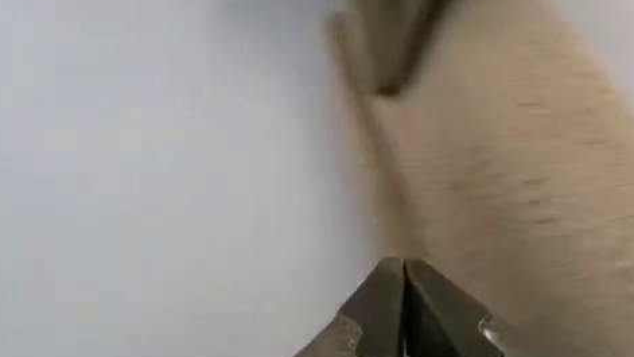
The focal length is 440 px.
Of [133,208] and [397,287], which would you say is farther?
[133,208]

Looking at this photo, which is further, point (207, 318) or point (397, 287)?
point (207, 318)

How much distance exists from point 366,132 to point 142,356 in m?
0.111

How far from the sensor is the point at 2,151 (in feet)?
0.563

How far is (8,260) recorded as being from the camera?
15.4 centimetres

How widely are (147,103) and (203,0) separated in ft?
0.183

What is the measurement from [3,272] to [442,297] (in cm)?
14.7

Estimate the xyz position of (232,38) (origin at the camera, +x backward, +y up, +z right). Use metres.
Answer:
(-0.193, 0.059, -0.035)

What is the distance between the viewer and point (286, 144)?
0.562 ft

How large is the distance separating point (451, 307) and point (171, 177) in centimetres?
12.2

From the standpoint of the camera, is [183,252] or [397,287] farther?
[183,252]

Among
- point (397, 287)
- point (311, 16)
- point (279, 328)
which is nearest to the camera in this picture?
point (397, 287)

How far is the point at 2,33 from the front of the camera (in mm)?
195

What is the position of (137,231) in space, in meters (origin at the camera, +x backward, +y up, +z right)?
(-0.157, -0.019, -0.062)

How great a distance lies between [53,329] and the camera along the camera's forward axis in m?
0.144

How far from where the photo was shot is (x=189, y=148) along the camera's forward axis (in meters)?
0.171

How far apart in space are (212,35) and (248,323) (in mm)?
121

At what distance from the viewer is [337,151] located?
0.562ft

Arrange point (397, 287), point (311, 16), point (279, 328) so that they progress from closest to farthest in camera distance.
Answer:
point (397, 287) → point (279, 328) → point (311, 16)

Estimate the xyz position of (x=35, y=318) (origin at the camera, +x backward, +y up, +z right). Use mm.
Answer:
(-145, -45, -90)

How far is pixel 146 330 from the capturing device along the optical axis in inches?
5.62

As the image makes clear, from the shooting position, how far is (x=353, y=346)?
61 millimetres

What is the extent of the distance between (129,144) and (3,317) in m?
0.069
